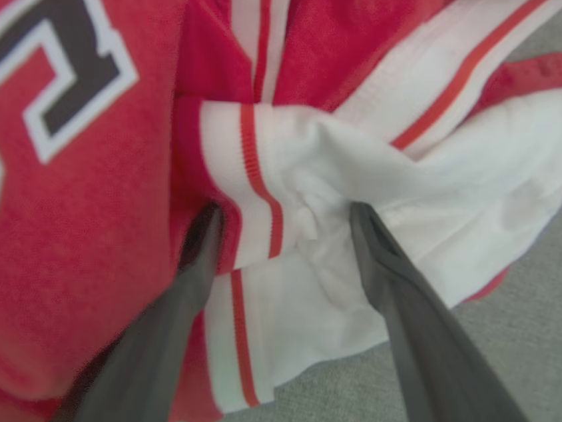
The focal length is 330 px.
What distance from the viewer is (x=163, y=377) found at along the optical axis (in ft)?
0.21

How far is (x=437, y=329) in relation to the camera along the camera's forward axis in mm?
66

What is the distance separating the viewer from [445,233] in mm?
99

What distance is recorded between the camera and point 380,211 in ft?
0.32

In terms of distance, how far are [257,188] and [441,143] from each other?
4.8cm

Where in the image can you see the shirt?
(16, 243)

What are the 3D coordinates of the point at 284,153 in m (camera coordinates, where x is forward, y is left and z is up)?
(0.082, -0.001, 0.015)

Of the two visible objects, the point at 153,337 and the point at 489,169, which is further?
the point at 489,169

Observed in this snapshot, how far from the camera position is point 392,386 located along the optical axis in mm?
126

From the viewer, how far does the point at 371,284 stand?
85 mm

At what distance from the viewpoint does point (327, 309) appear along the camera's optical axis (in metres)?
0.10

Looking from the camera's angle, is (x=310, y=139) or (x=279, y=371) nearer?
(x=310, y=139)

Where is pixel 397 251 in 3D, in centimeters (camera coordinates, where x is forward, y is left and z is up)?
(8.3, -2.9, -1.0)

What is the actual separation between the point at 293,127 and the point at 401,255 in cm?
4.1

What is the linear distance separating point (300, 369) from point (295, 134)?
75 millimetres

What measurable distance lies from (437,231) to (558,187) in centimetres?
3.7

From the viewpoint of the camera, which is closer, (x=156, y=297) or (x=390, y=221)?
(x=156, y=297)

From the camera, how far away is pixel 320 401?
12.7 cm
